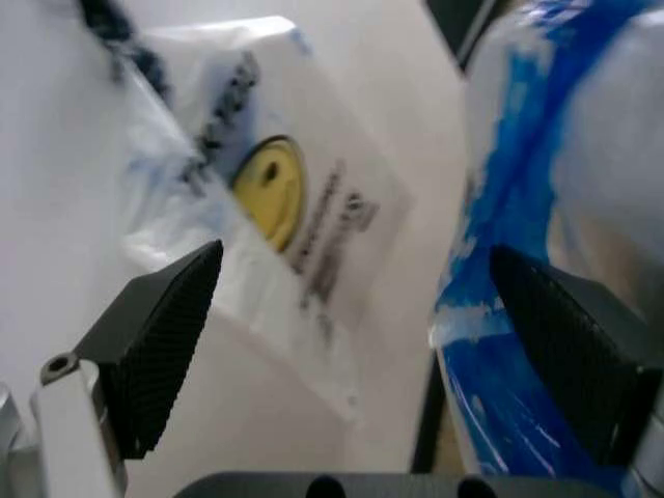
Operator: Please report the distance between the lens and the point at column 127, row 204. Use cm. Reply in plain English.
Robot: In camera coordinates, the point at column 127, row 204 has a depth of 28.4 centimeters.
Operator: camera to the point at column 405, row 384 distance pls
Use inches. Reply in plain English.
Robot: The point at column 405, row 384 appears at a camera distance of 20.6 inches.
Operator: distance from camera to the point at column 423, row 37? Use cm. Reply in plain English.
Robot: The range from the camera to the point at column 423, row 37 is 66.6 centimeters.
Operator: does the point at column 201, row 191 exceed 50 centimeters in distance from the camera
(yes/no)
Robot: no
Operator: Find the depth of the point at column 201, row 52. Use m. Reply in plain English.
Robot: From the viewpoint of this photo, the point at column 201, row 52 is 0.350 meters away.
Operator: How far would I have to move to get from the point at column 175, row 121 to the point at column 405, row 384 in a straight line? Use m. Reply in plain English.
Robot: The distance of the point at column 175, row 121 from the point at column 405, row 384 is about 0.414 meters.
